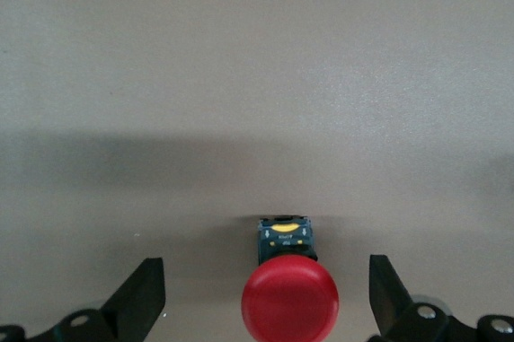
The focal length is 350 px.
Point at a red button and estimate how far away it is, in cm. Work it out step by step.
Position in the image: (290, 300)
Edges: (242, 299), (338, 299)
Span in the image = 338 − 242 = 96 px
True span ≈ 3.8 cm
Depth = focal length × true span ÷ span in the image = 350 × 3.8 ÷ 96 = 13.9 cm
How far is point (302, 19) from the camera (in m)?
0.21
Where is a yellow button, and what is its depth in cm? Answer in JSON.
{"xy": [279, 227], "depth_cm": 17.6}
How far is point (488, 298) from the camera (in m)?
0.22
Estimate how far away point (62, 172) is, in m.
0.20
